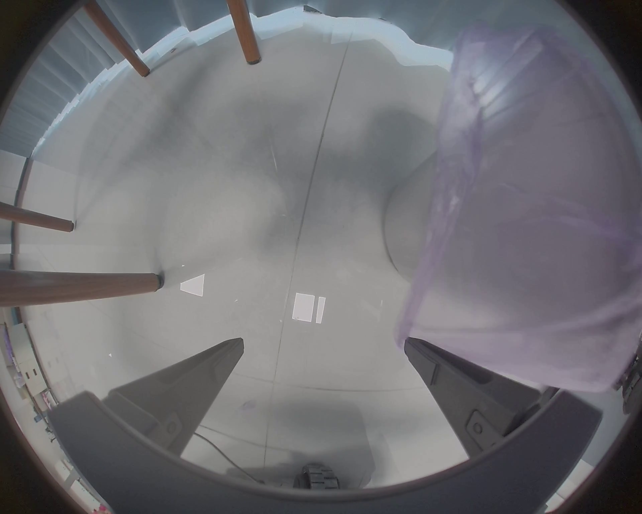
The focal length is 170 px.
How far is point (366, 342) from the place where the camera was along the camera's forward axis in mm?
232

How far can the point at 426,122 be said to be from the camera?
233 millimetres

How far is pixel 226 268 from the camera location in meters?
0.213

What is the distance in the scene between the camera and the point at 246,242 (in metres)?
0.215

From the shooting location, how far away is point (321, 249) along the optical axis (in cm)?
22.3

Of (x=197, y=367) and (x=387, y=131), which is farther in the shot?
(x=387, y=131)

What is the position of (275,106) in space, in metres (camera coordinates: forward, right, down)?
(0.210, -0.070, -0.233)

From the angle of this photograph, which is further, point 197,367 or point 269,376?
point 269,376

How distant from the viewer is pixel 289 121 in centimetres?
21.3

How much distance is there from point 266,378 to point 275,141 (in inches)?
13.56

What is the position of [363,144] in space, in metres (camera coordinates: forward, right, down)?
(0.224, 0.063, -0.167)

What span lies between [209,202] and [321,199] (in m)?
0.153

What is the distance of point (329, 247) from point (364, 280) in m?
0.066

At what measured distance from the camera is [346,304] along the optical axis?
0.228m

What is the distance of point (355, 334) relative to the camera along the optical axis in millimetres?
231

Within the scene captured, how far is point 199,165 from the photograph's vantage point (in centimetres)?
20.4

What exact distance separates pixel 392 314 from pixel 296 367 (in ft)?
0.518

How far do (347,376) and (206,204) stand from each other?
323 mm

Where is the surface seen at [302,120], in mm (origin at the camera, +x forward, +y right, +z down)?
(215, -27, -202)

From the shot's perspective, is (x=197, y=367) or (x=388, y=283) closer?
(x=197, y=367)

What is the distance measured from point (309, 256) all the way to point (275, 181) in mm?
109
